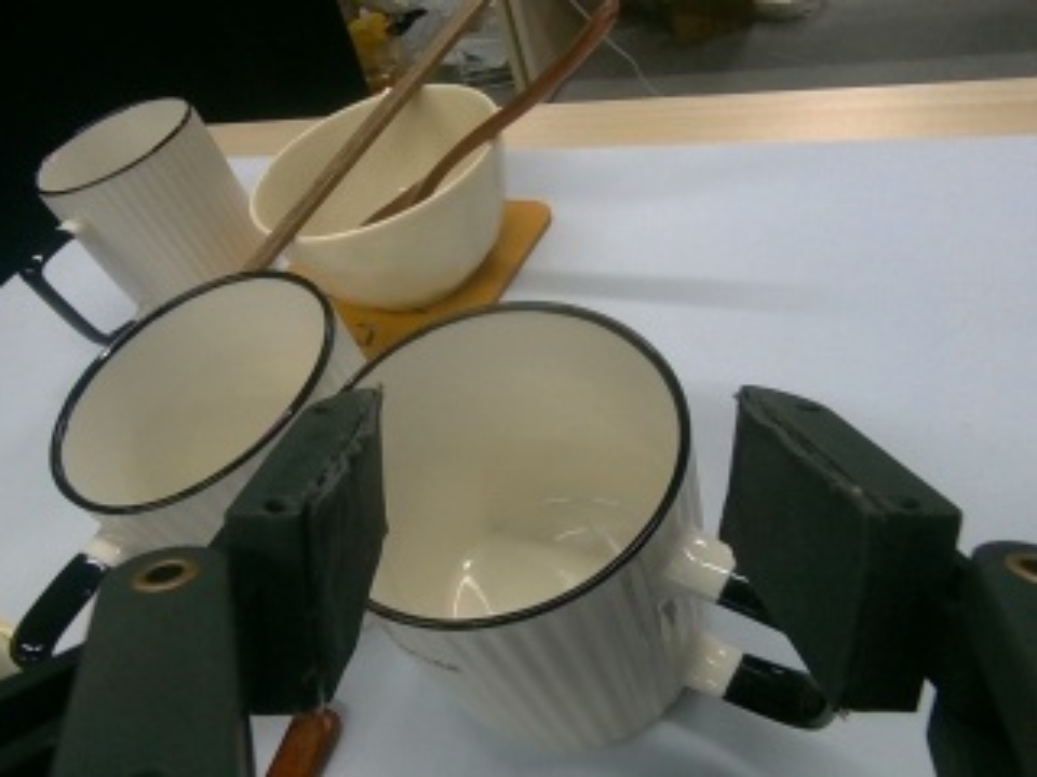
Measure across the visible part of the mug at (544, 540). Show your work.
Actual size ~ 12.0 cm
Opposite edges: (442, 320), (634, 734)
Size in the image = sqrt((634 - 442)**2 + (734 - 320)**2) = 456 px
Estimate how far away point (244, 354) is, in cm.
23.8
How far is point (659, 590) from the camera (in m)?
0.142
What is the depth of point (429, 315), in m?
0.333
